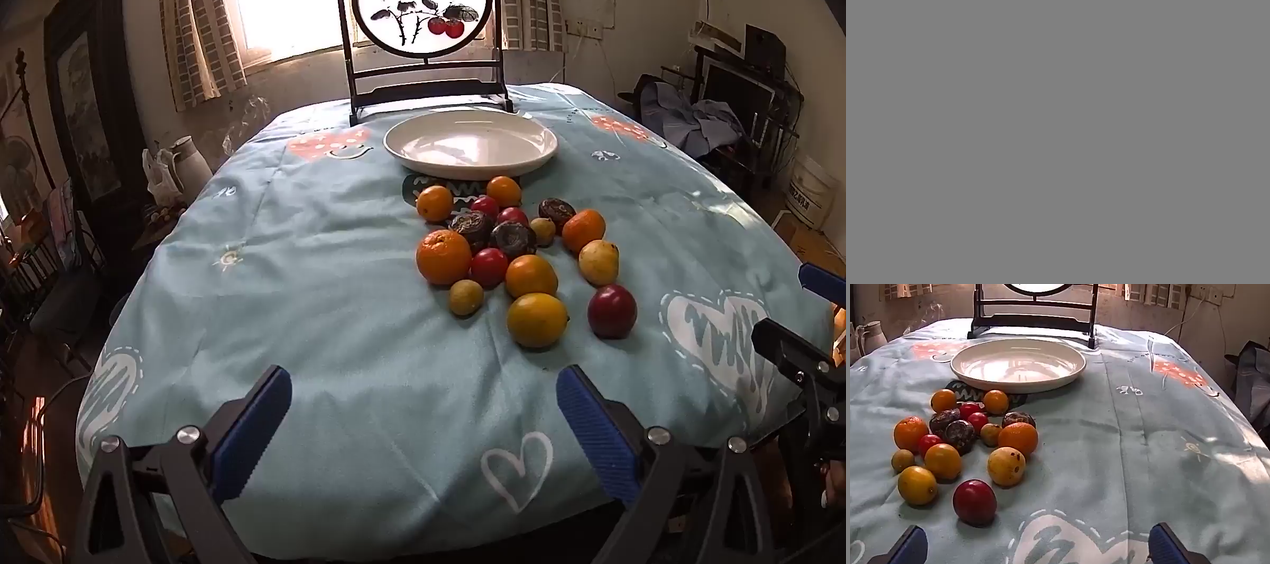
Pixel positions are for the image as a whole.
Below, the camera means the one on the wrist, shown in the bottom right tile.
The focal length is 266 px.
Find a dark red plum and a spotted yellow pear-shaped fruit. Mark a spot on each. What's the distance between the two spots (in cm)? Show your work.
Dark red plum: at (974, 502), depth ≈ 21.6 cm
Spotted yellow pear-shaped fruit: at (1005, 466), depth ≈ 25.4 cm
Difference in the image plane ≈ 3.7 cm
Depth difference = 25.4 - 21.6 = 3.8 cm
Total distance = √(difference in the image plane² + depth difference²) = √(3.7² + 3.8²) = 5.3 cm
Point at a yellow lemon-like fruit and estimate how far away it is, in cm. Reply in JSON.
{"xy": [916, 485], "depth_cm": 22.5}
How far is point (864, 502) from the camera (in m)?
0.23
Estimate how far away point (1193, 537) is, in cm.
20.8
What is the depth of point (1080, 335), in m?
0.77
